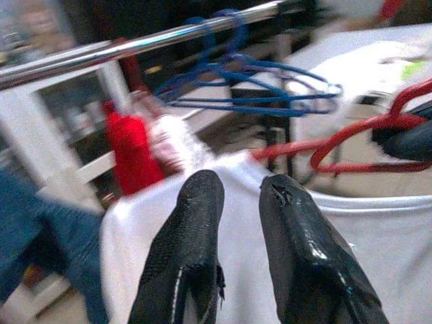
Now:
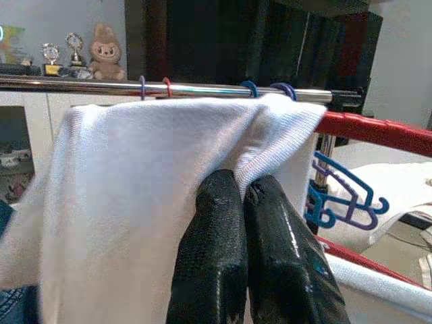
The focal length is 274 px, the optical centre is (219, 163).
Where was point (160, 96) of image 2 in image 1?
[122, 57]
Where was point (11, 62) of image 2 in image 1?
out of view
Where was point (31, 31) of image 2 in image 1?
out of view
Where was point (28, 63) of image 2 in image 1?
out of view
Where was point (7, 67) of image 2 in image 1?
out of view
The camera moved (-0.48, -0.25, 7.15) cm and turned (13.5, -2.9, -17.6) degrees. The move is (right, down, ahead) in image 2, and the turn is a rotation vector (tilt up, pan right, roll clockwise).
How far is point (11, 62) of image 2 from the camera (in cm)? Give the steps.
In image 1: out of view, so can't triangulate
Estimated depth: about 92.0 cm
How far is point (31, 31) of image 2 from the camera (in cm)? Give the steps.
In image 1: out of view, so can't triangulate
Estimated depth: about 92.6 cm
